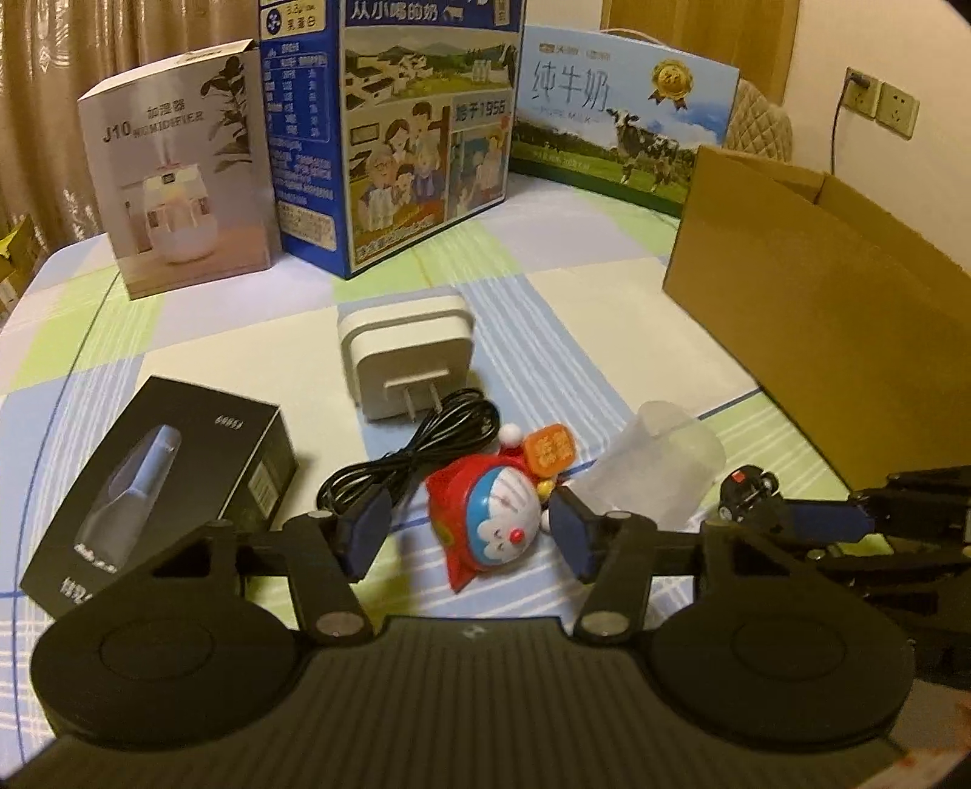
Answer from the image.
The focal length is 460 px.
(1) Does the width of the toy located at x=487, y=502 exceed 8 cm? (yes/no)
Solution: No
(2) How far off is the tall blue milk carton located at x=392, y=102 from the toy located at x=487, y=502?
Solution: Around 27.1 cm
(3) Is the tall blue milk carton or the black box the nearer one?
Solution: The black box
